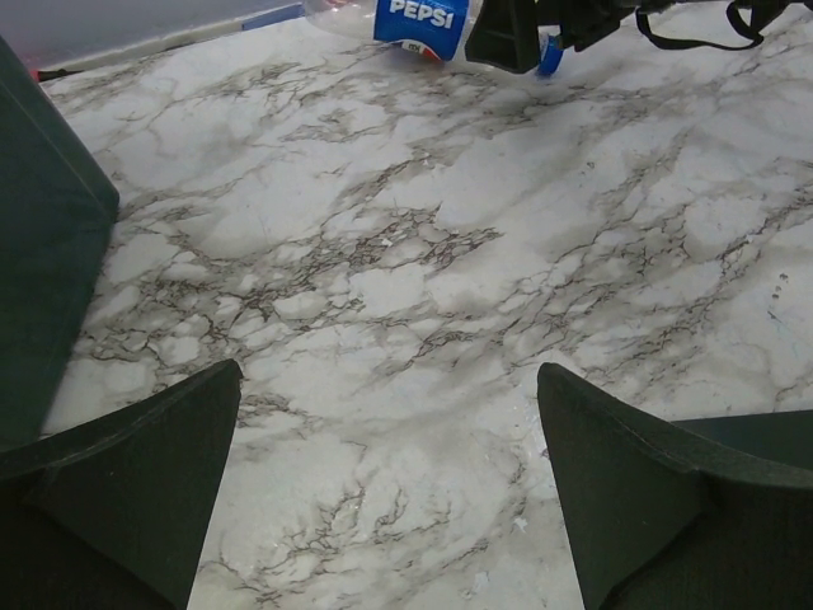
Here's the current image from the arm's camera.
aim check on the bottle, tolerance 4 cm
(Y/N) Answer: N
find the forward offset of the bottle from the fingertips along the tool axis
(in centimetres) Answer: 38 cm
